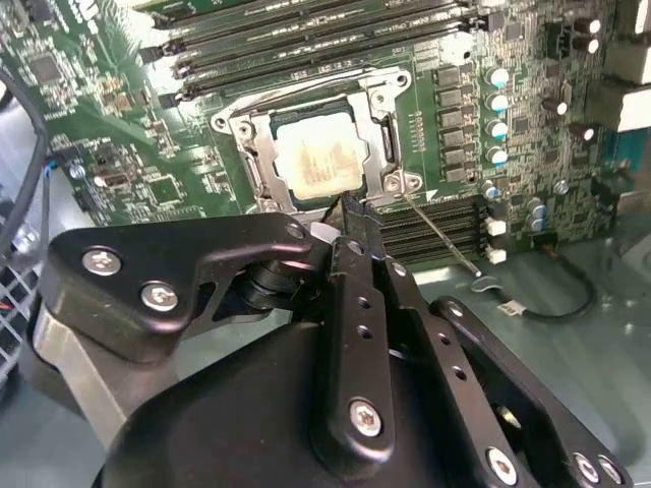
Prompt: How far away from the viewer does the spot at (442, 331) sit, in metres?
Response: approx. 0.096m

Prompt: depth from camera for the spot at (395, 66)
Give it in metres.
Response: approx. 0.193m

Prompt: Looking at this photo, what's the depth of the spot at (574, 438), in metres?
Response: approx. 0.084m

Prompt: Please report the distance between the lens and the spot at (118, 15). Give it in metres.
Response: approx. 0.182m

